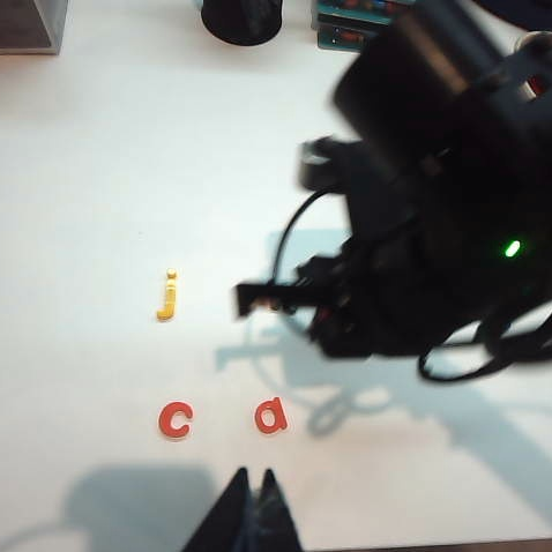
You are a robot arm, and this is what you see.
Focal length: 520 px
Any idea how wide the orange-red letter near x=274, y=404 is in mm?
Around 21 mm, I'd say.
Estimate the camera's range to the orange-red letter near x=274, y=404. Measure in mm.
Depth: 382 mm.
